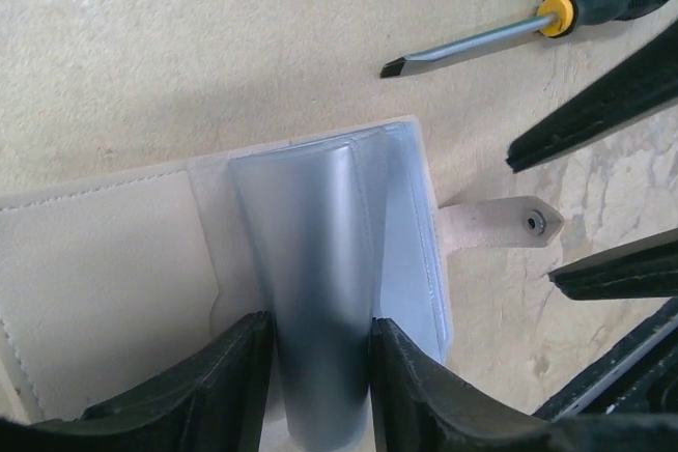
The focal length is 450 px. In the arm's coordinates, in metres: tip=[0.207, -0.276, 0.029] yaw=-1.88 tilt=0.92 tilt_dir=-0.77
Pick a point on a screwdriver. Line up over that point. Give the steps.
Screwdriver: at (557, 25)
Spot straight below the gripper: (318, 325)
Gap right in the picture ≈ 0.125 m
Gap up in the picture ≈ 0.128 m
Picture right, in the arm's axes = (cos(yaw), sin(yaw)) = (cos(-1.88), sin(-1.88)) = (-0.304, -0.953)
Picture up, in the arm's axes = (-sin(yaw), cos(yaw)) = (0.953, -0.304)
Move = gap right × picture right + gap up × picture up = 0.125 × (-0.304, -0.953) + 0.128 × (0.953, -0.304) = (0.084, -0.158) m
Target = tip + move = (0.207, -0.276) + (0.084, -0.158) = (0.291, -0.434) m
Length of the move = √(0.084² + (-0.158)²) = 0.179 m
Already lined up (within 0.02 m)? 0.179 ≥ 0.02, so no
